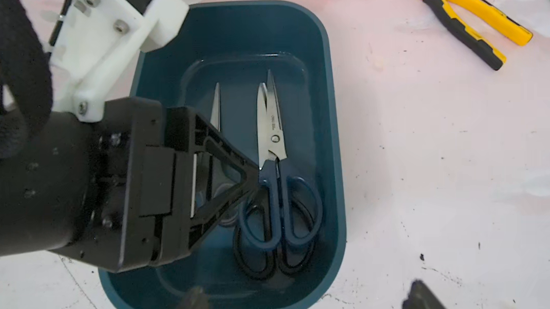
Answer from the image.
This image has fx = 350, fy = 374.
### Is the gripper to the left of the blue-handled scissors seen at <281, 177> in the image?
(A) Yes
(B) No
B

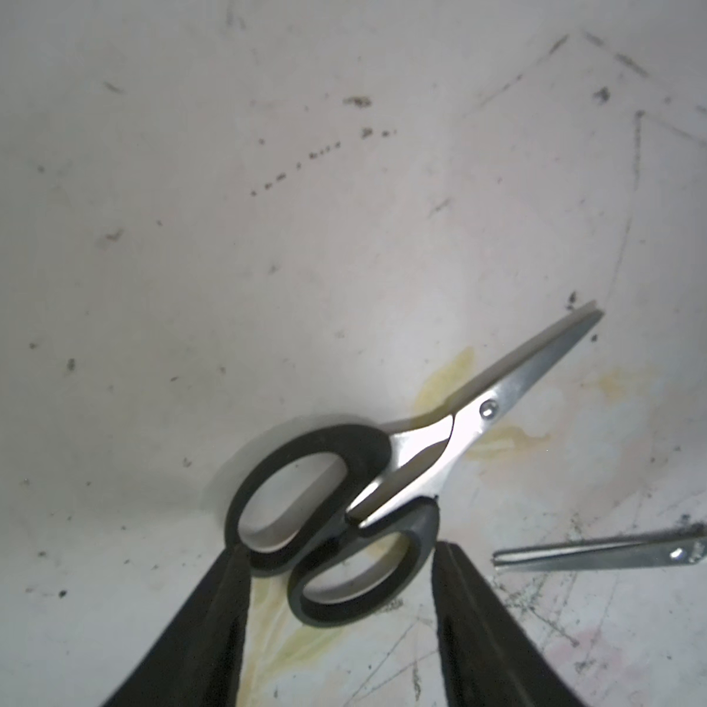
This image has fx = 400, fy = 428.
### Is the gripper to the left of the slender hook-handled scissors seen at <385, 496> in the image?
(A) Yes
(B) No
A

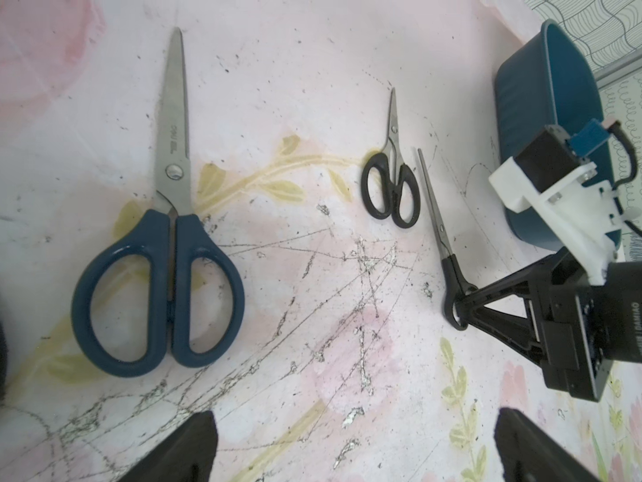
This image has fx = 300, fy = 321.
### Is the gripper to the left of the dark scissors seen at <392, 189> in the image?
(A) Yes
(B) No
A

